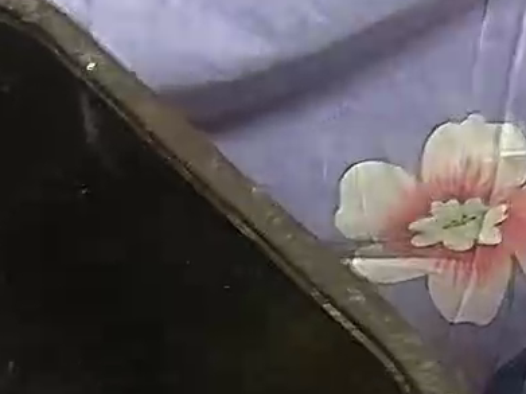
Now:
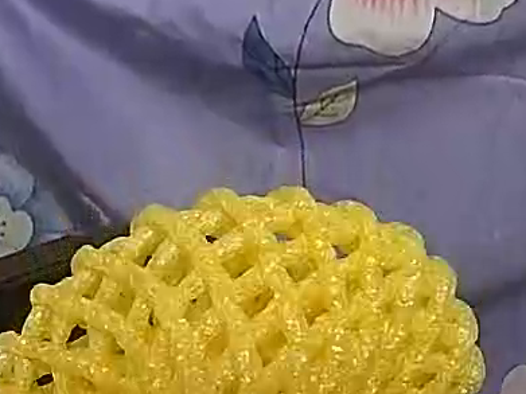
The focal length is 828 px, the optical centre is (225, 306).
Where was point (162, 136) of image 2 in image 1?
out of view
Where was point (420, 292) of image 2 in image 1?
moved
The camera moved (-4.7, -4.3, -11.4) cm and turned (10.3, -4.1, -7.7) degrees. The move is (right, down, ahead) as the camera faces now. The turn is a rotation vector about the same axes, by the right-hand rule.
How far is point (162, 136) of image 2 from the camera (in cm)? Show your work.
Match in image 1: out of view, so can't triangulate
Depth ≈ 53.3 cm
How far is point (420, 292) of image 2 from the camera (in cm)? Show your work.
Match in image 1: it moved, so can't triangulate
Depth ≈ 14.4 cm
